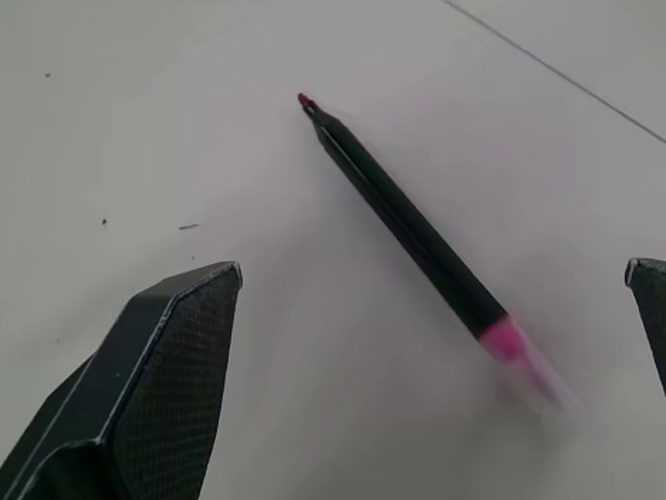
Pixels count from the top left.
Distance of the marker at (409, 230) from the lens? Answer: 6.2 inches
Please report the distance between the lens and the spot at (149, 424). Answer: 2.6 inches
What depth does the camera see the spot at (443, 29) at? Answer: 9.3 inches
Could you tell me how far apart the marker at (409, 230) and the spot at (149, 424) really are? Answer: 4.2 inches
